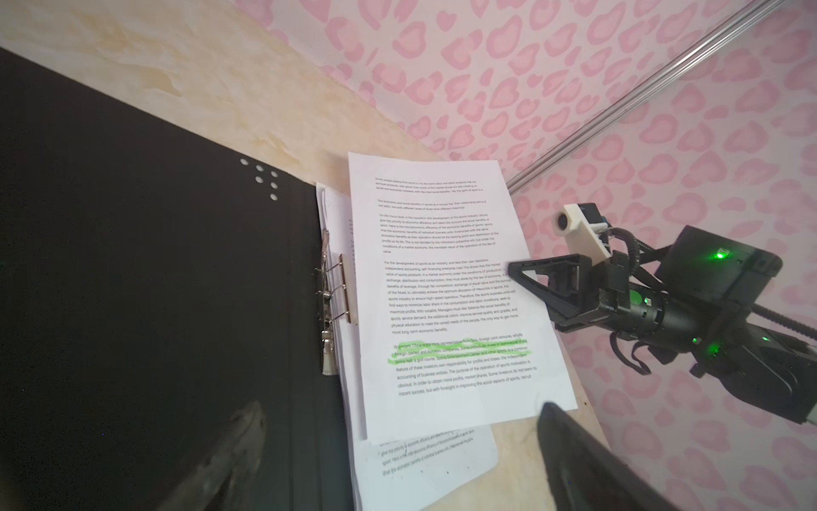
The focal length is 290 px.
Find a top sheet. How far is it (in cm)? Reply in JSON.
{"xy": [464, 363], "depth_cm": 28.1}
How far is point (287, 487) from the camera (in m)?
0.186
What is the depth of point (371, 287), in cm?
29.3
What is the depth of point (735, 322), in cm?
26.5
